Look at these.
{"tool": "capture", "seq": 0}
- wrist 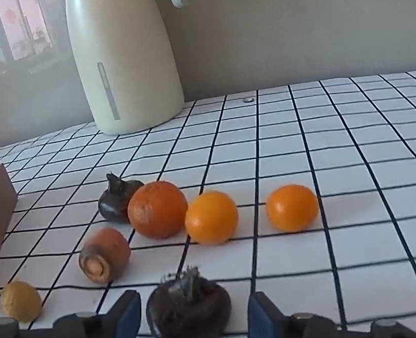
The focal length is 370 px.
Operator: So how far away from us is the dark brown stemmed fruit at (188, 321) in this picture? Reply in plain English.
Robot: Close to 16.8 centimeters.
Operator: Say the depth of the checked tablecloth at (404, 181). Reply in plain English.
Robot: Somewhere near 26.1 centimeters.
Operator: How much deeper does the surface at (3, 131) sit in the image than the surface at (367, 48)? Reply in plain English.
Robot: That's about 14.0 centimeters.
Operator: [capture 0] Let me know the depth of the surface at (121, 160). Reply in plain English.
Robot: Depth: 42.3 centimeters.
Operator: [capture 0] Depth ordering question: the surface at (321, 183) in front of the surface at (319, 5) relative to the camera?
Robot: yes
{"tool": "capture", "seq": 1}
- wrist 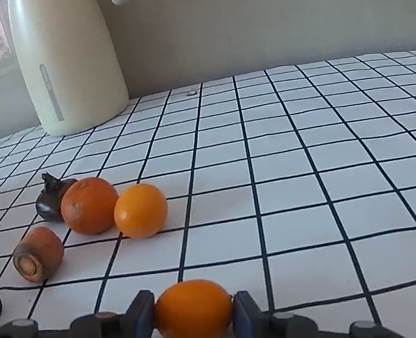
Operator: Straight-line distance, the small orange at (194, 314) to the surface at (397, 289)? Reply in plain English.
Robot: 10.3 centimeters
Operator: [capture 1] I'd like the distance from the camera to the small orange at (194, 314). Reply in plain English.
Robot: It's about 12.5 centimeters away.
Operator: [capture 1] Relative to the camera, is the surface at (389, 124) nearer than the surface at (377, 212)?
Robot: no
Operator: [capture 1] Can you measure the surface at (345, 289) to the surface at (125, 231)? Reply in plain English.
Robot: About 13.8 centimeters apart.
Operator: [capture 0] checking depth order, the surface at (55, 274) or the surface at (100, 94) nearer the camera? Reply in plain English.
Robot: Going with the surface at (55, 274).
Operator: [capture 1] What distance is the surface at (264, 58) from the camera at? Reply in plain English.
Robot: Somewhere near 55.2 centimeters.
